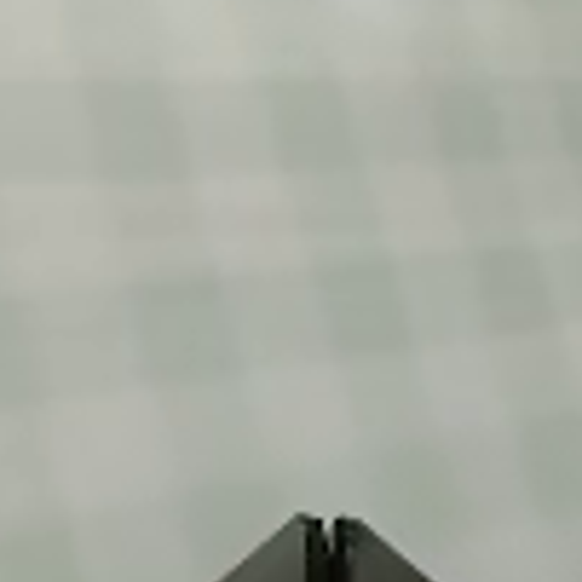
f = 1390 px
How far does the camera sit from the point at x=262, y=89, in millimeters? Roughly 538mm
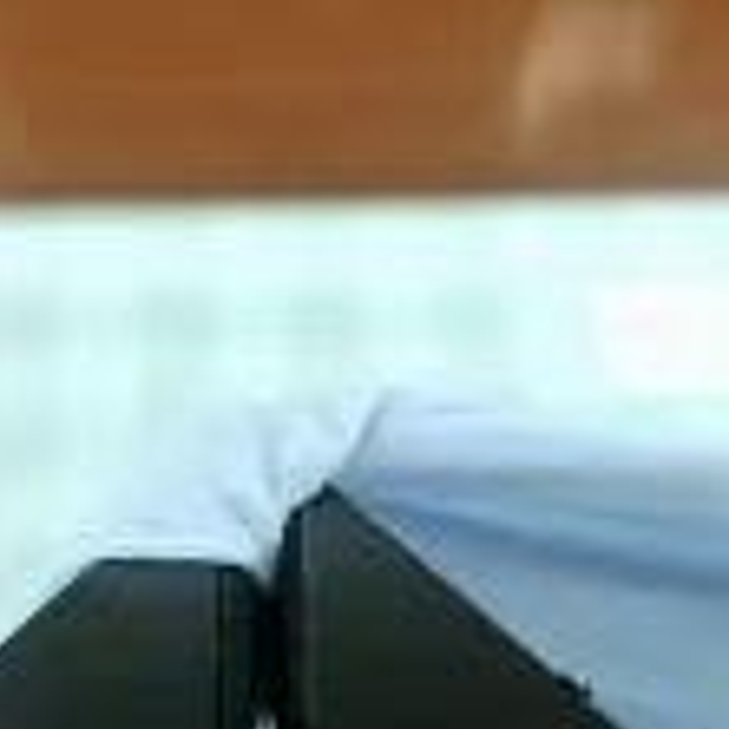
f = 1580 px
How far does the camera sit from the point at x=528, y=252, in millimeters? Roughly 835mm
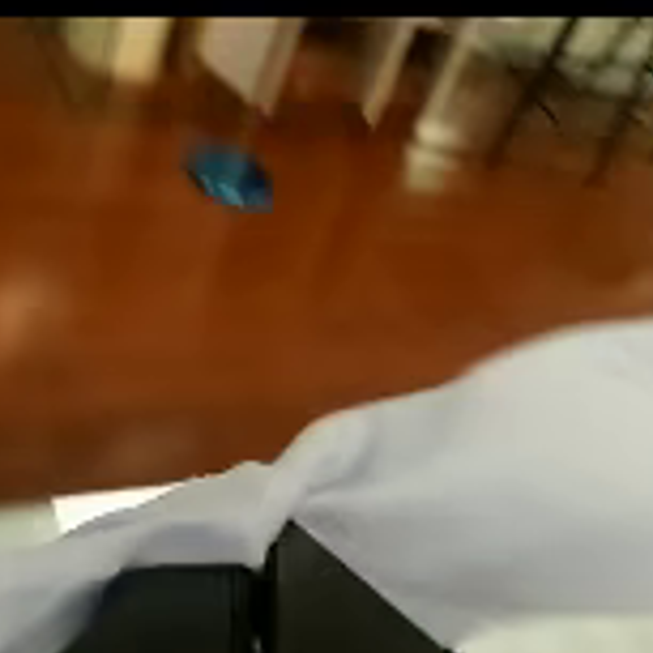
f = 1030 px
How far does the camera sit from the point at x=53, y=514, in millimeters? Roughly 789mm
